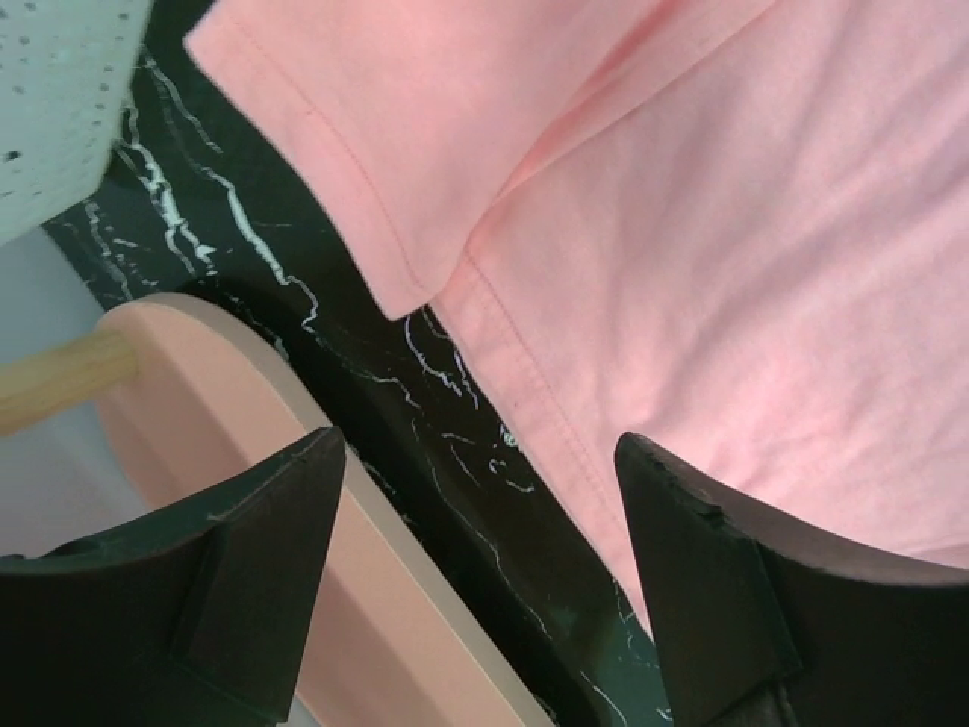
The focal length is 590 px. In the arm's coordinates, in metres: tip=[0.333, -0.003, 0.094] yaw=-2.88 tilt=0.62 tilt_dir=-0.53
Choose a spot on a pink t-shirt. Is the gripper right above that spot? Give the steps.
Pink t-shirt: pixel (677, 218)
Spot straight below the gripper: (583, 336)
Error right in the picture ≈ 0.028 m
Error up in the picture ≈ 0.045 m
Picture right, in the arm's axes = (cos(yaw), sin(yaw)) = (cos(-2.88), sin(-2.88)) = (-0.966, -0.259)
Picture up, in the arm's axes = (-sin(yaw), cos(yaw)) = (0.259, -0.966)
Move = error right × picture right + error up × picture up = 0.028 × (-0.966, -0.259) + 0.045 × (0.259, -0.966) = (-0.015, -0.051) m
Target = tip + move = (0.333, -0.003) + (-0.015, -0.051) = (0.318, -0.054) m
Length of the move = √((-0.015)² + (-0.051)²) = 0.053 m
Lined up (within 0.02 m)? 0.053 ≥ 0.02, so no
